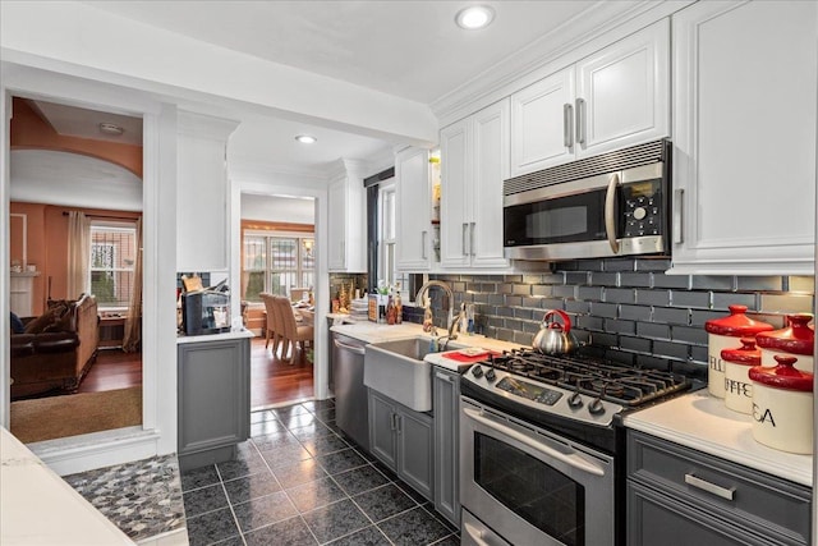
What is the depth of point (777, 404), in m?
1.11
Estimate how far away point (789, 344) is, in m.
1.23
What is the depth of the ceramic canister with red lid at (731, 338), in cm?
152.4
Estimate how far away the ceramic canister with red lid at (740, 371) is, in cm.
138.2
